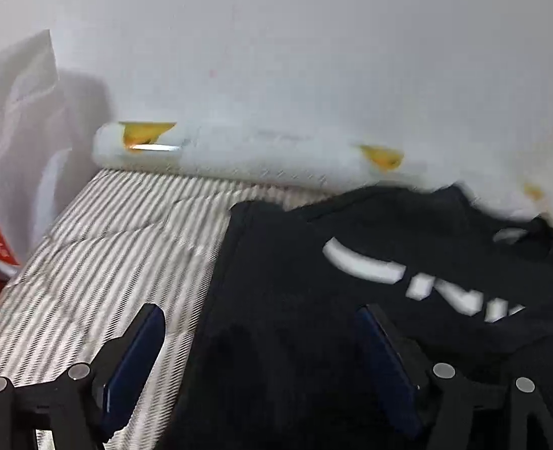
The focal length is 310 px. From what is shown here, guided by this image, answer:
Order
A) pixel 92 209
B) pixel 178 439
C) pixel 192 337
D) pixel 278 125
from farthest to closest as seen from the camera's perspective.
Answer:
pixel 278 125
pixel 92 209
pixel 192 337
pixel 178 439

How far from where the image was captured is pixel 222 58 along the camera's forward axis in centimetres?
29.9

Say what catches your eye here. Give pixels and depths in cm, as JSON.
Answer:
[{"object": "black sweatshirt", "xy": [367, 280], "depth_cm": 20.5}, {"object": "bed", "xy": [105, 240], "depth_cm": 22.5}]

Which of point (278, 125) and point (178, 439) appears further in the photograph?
point (278, 125)

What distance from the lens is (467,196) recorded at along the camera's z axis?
0.944ft

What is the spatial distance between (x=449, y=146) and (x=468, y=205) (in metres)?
0.098

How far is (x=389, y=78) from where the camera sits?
305mm

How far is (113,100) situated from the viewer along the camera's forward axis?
321 mm

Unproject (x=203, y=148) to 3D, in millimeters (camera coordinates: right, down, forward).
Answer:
(-71, -76, 294)

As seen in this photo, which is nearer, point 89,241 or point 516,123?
point 89,241

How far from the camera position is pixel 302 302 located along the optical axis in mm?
179

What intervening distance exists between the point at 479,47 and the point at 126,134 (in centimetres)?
42.3

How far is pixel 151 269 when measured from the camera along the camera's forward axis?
208 millimetres

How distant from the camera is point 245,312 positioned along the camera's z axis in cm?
16.9

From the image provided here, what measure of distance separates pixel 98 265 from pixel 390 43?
1.165 ft

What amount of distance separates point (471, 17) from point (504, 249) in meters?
0.267

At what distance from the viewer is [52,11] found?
0.799ft

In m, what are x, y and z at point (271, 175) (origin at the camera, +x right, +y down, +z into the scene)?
(-0.005, -0.049, 0.301)
